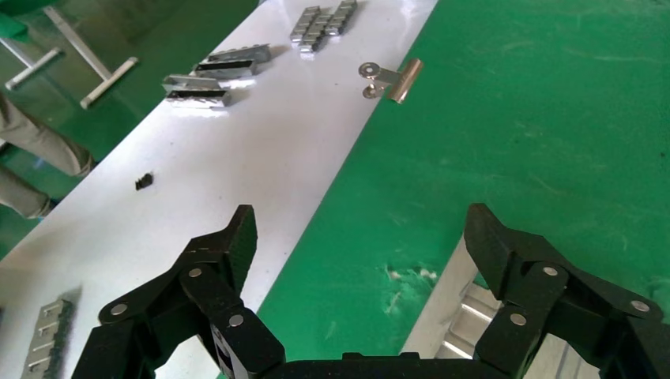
the spot at (594, 348) depth: 10 cm
the spot at (132, 264) depth value: 43 cm
the spot at (607, 140) camera distance: 29 cm
farther item, the spot at (506, 351) vs the spot at (434, 118): the spot at (434, 118)
depth at the spot at (607, 134): 29 cm
